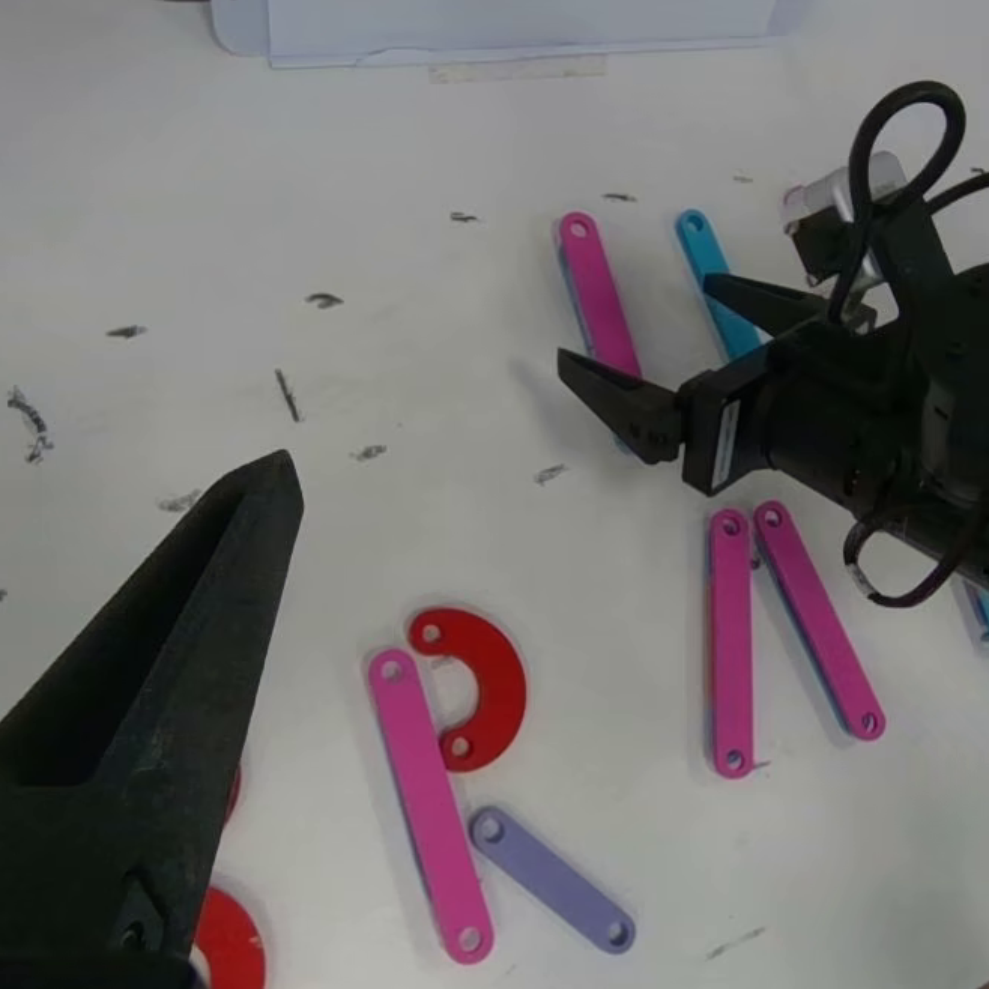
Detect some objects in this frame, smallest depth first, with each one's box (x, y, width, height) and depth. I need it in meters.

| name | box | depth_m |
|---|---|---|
| pink plastic strip | [368, 648, 125, 315] | 0.396 |
| purple plastic strip | [469, 806, 167, 148] | 0.408 |
| red curved plastic piece | [409, 607, 117, 166] | 0.421 |
| pink plastic strip | [708, 508, 47, 271] | 0.480 |
| pink plastic strip | [755, 501, 132, 240] | 0.483 |
| pink plastic strip | [556, 212, 86, 165] | 0.489 |
| blue plastic strip | [675, 209, 86, 152] | 0.529 |

